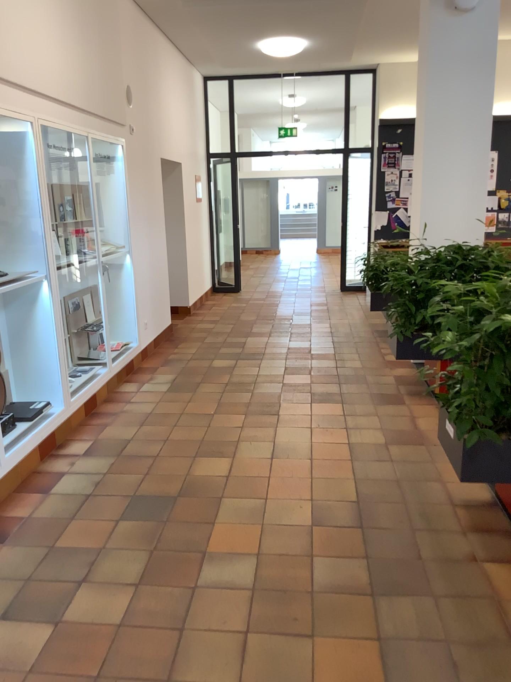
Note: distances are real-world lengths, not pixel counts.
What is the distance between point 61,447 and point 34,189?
1.75 meters

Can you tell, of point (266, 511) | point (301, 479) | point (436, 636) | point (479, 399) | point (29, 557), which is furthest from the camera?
point (301, 479)

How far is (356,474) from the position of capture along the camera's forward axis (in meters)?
3.37

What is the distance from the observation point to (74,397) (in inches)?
165

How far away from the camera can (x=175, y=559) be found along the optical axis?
2609 mm

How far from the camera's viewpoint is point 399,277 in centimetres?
466

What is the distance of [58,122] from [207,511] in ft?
9.02

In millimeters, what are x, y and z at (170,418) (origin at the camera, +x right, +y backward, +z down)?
(-644, -4297, 648)

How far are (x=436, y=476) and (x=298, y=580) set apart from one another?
1263mm

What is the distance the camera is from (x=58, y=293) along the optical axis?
154 inches

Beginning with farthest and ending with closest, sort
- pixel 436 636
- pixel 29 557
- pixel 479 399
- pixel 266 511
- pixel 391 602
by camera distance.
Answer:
pixel 266 511
pixel 29 557
pixel 479 399
pixel 391 602
pixel 436 636

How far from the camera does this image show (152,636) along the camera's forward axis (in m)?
2.15

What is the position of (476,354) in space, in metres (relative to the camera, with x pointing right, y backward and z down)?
(1.01, -2.56, 0.09)

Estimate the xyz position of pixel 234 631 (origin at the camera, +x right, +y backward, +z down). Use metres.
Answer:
(-0.08, -2.17, 1.15)

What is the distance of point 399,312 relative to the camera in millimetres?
4645

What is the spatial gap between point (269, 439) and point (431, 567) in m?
1.57

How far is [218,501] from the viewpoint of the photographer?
311cm

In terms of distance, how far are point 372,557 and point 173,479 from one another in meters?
1.29

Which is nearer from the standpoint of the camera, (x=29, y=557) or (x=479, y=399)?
(x=479, y=399)

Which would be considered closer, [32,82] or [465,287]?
[465,287]

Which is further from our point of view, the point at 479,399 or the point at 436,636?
the point at 479,399

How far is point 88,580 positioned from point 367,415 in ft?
7.87

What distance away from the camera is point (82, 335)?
14.5ft
